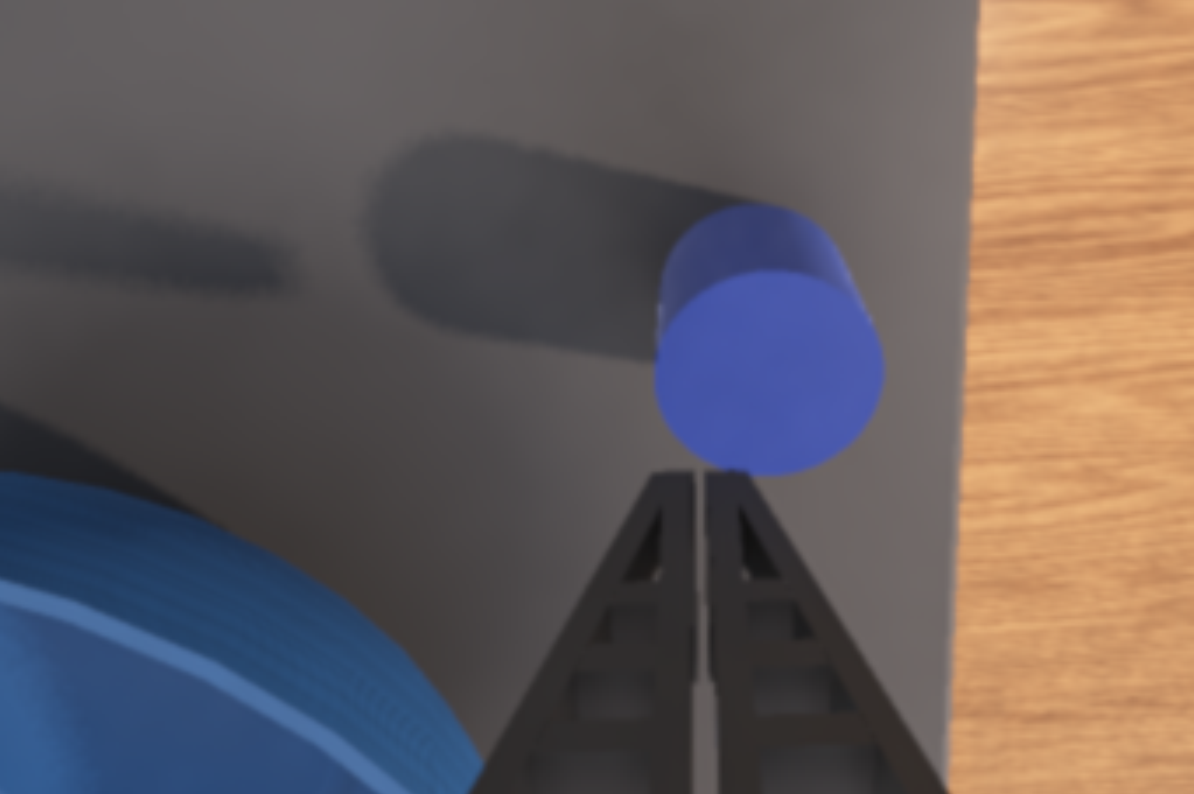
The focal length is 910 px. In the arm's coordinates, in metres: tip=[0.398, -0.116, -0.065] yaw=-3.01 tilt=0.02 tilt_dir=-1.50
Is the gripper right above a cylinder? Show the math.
Cylinder: pixel (765, 344)
Where the gripper would land: (698, 435)
Error right in the picture ≈ 0.009 m
Error up in the picture ≈ 0.014 m
Picture right, in the arm's axes = (cos(yaw), sin(yaw)) = (cos(-3.01), sin(-3.01)) = (-0.991, -0.131)
Picture up, in the arm's axes = (-sin(yaw), cos(yaw)) = (0.131, -0.991)
Move = error right * picture right + error up * picture up = 0.009 * (-0.991, -0.131) + 0.014 * (0.131, -0.991) = (-0.007, -0.015) m
New position = tip + move = (0.398, -0.116) + (-0.007, -0.015) = (0.391, -0.131) m
Length of the move = sqrt((-0.007)^2 + (-0.015)^2) = 0.017 m
Lined up (within 0.02 m)? 0.017 < 0.02, so yes
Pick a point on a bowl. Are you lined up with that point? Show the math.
Bowl: pixel (99, 753)
Where the gripper would land: (698, 435)
Error right in the picture ≈ -0.121 m
Error up in the picture ≈ -0.086 m
Picture right, in the arm's axes = (cos(yaw), sin(yaw)) = (cos(-3.01), sin(-3.01)) = (-0.991, -0.131)
Picture up, in the arm's axes = (-sin(yaw), cos(yaw)) = (0.131, -0.991)
Move = error right * picture right + error up * picture up = -0.121 * (-0.991, -0.131) + (-0.086) * (0.131, -0.991) = (0.109, 0.101) m
New position = tip + move = (0.398, -0.116) + (0.109, 0.101) = (0.507, -0.015) m
Length of the move = sqrt(0.109^2 + 0.101^2) = 0.149 m
Lined up (within 0.02 m)? 0.149 >= 0.02, so no
